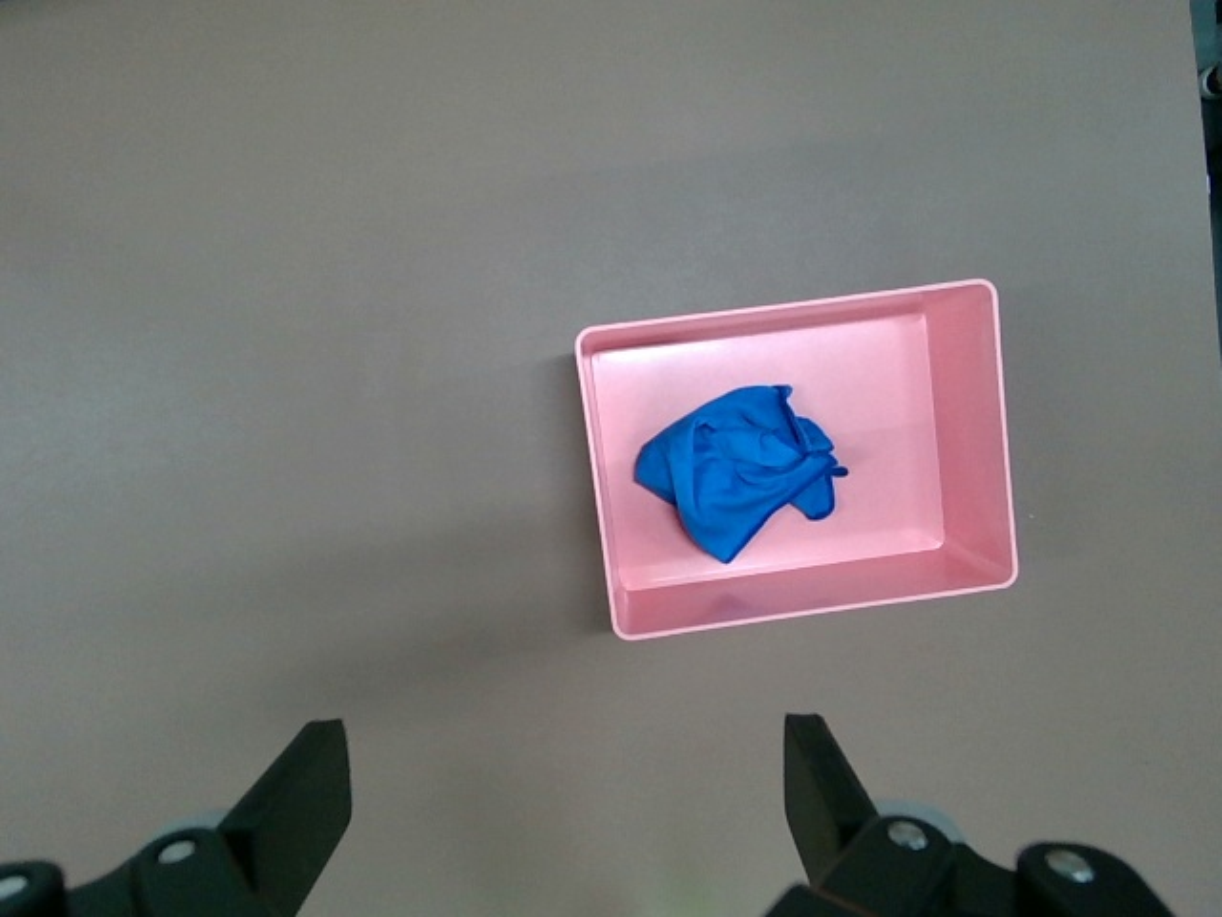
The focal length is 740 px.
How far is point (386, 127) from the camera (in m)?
0.627
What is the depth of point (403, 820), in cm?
69.0
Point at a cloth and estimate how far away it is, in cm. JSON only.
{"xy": [736, 459], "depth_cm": 63.6}
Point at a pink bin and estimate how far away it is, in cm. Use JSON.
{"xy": [892, 371], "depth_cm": 65.8}
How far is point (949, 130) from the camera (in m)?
0.639
